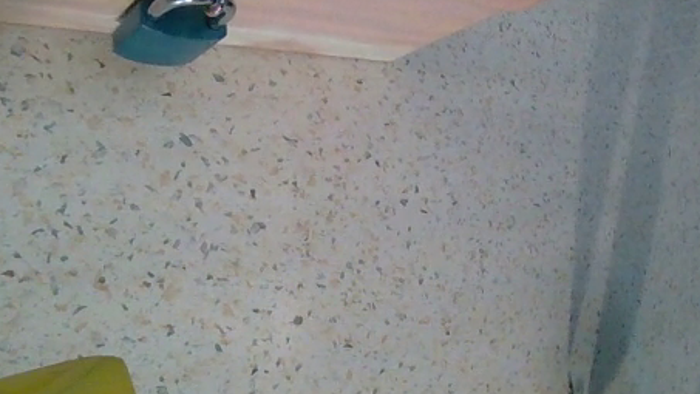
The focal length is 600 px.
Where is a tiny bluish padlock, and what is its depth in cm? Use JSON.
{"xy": [175, 39], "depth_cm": 16.4}
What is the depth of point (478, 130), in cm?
30.5
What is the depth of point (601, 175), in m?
0.382
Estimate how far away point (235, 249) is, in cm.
20.5
